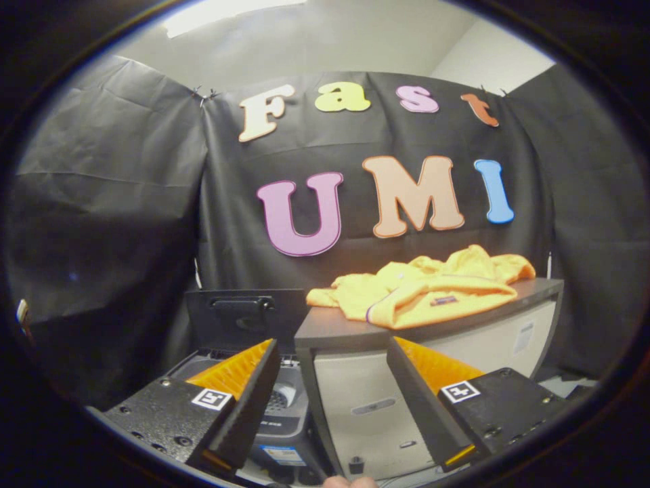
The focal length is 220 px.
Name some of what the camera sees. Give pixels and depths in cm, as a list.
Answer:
- pale cabinet [370, 400]: 19.2 cm
- washing machine [275, 413]: 30.8 cm
- clothes [424, 291]: 24.7 cm

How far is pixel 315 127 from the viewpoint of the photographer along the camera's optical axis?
2.273 ft

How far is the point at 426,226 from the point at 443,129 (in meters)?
0.473

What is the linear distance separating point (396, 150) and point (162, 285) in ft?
2.997

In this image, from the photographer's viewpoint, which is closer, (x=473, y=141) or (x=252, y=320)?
(x=252, y=320)

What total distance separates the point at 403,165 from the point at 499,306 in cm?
63.0

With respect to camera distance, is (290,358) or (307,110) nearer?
(290,358)

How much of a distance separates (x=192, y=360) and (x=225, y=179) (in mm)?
701

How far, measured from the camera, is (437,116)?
0.676 m

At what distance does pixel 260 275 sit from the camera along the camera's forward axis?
75.7 centimetres

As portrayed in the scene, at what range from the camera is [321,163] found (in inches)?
27.35

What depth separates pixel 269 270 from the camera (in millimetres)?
754

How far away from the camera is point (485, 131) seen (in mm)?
653

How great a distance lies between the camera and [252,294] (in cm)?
50.6

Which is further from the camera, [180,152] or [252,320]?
[180,152]

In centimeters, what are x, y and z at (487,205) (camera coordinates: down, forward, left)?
(-17.1, 64.9, -59.7)

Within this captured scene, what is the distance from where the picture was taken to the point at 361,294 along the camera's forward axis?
287 mm

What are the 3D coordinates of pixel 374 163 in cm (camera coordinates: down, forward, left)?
(-30.6, 67.1, -16.0)
